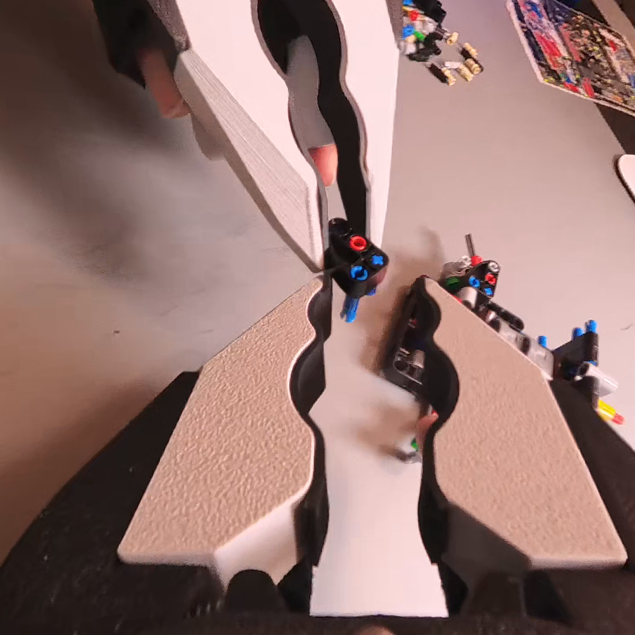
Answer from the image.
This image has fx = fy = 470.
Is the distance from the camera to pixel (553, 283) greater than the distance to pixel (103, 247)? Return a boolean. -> True
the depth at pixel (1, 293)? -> 6.7 inches.
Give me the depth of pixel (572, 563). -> 2.3 inches.
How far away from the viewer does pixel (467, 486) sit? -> 2.7 inches.
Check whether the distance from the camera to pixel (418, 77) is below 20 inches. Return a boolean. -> True
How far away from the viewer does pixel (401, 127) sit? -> 11.3 inches.
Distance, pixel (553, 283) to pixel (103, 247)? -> 9.1 inches.
